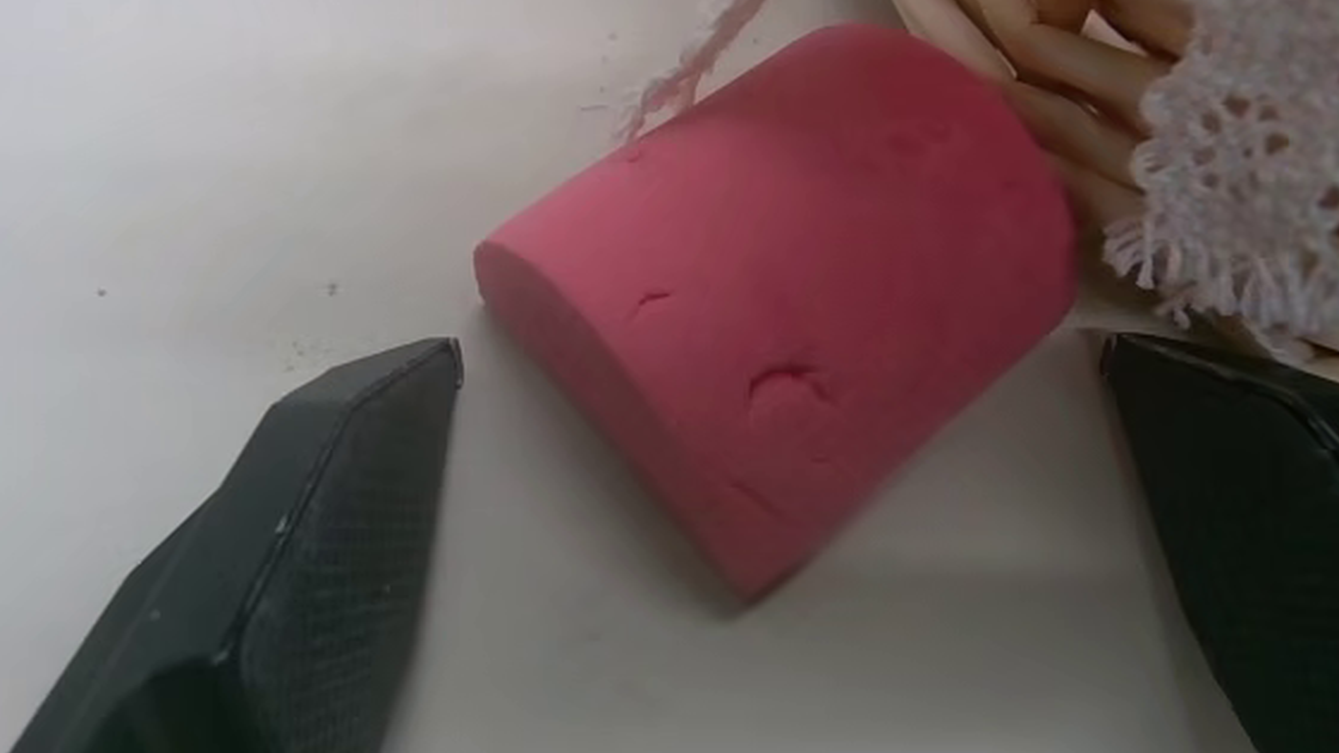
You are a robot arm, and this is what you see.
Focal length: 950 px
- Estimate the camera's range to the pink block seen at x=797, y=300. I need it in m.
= 0.082
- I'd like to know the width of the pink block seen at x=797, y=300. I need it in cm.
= 5.1
